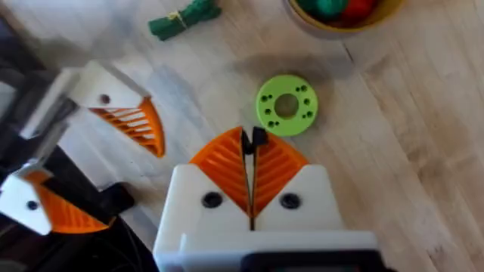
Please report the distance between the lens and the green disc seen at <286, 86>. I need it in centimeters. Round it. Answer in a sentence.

Relative to the camera, the green disc seen at <286, 86> sits at a depth of 40 centimeters.

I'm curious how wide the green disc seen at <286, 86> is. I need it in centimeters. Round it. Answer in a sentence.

For the green disc seen at <286, 86>, the width is 9 centimeters.

